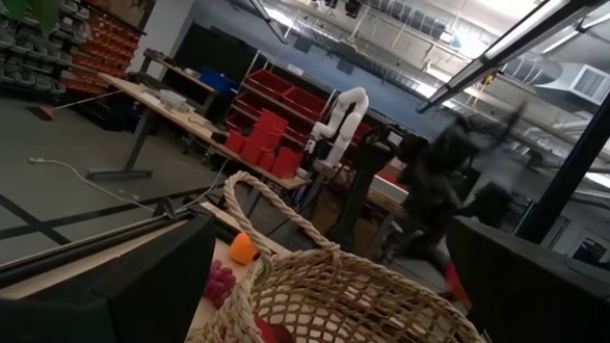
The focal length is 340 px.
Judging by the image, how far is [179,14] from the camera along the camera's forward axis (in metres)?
5.160

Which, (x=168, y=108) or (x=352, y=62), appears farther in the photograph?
(x=352, y=62)

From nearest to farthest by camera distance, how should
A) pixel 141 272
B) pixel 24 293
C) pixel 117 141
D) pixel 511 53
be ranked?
pixel 141 272 < pixel 24 293 < pixel 511 53 < pixel 117 141

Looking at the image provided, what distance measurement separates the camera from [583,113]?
3.591 meters

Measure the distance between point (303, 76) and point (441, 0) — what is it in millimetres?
2105

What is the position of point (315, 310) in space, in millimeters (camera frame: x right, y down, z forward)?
(14, 191, 458)

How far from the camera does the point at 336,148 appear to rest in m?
2.458

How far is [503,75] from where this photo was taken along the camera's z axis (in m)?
4.334

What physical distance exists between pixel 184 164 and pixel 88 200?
1.990 m

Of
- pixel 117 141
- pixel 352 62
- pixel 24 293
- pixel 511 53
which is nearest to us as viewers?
pixel 24 293

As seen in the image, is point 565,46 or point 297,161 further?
point 565,46

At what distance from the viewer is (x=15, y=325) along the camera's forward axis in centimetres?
4.1

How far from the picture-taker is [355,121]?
7.928 ft

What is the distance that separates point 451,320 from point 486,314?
37.4 centimetres

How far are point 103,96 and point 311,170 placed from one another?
3.515 meters

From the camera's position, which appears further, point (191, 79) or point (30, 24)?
point (191, 79)

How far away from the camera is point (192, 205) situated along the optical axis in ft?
3.101

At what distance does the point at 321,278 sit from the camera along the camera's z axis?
1.484 ft

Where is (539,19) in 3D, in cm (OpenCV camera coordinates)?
(148.7, -96.4, 211.4)

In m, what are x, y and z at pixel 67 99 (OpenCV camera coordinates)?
(-3.032, -0.919, 4.260)

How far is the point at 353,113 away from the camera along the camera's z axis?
2.412m

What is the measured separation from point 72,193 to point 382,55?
4.084m

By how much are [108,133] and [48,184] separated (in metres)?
1.859
